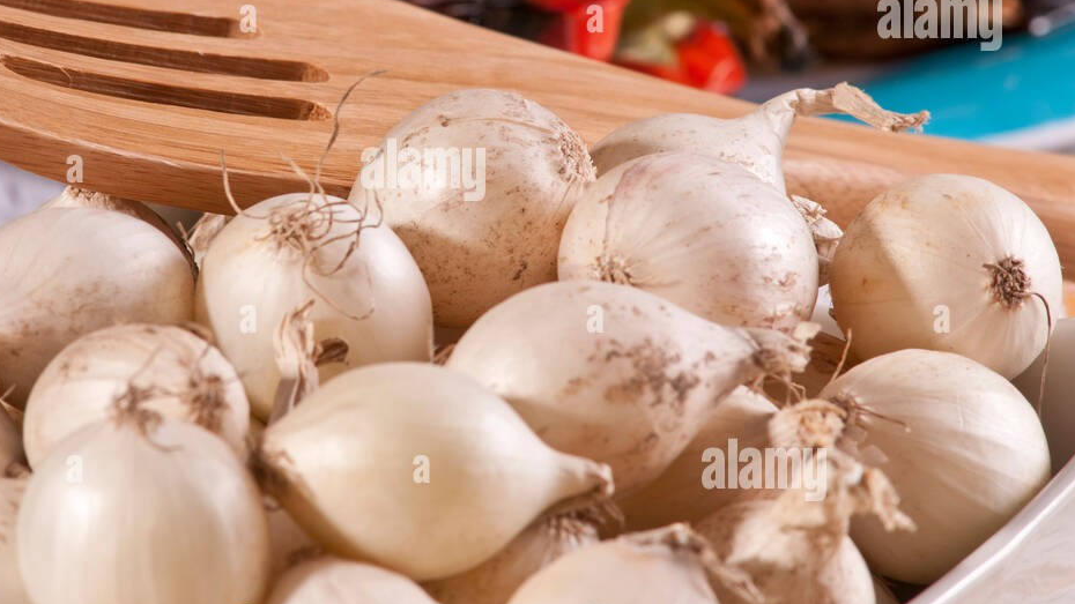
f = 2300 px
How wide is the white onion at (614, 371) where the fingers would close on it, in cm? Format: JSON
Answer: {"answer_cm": 2.4}
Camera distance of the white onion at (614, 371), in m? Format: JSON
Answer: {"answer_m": 0.268}
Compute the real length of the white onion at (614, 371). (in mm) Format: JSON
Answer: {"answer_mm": 41}
